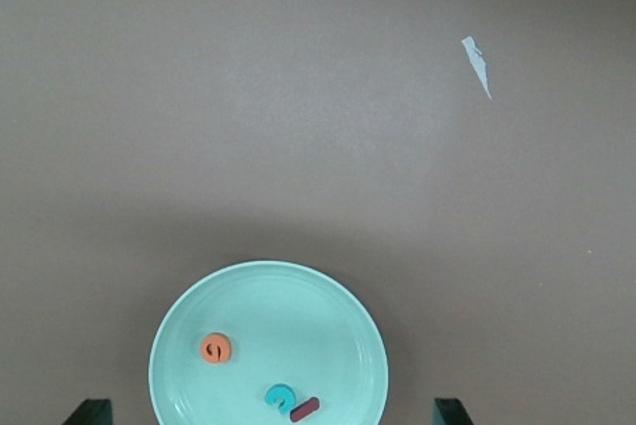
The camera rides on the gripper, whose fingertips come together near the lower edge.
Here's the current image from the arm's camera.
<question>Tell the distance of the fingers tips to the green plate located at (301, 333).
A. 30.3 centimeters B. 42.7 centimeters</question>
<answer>A</answer>
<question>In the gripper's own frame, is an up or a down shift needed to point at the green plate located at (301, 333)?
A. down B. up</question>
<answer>A</answer>
